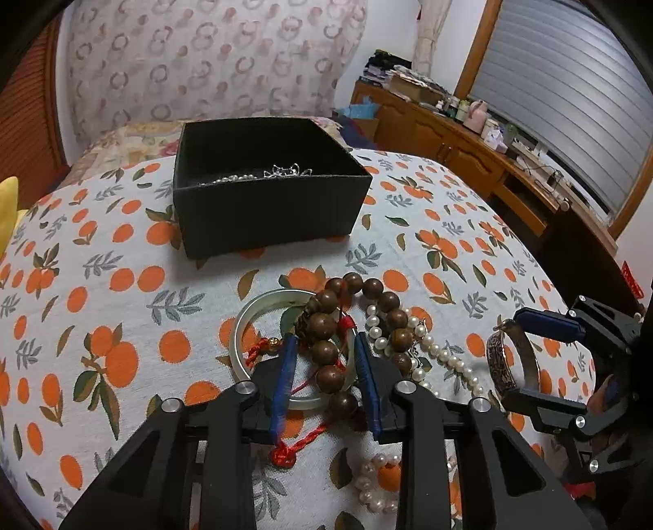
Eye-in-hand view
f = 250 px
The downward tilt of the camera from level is 46 degrees.
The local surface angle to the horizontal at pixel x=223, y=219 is 89 degrees.
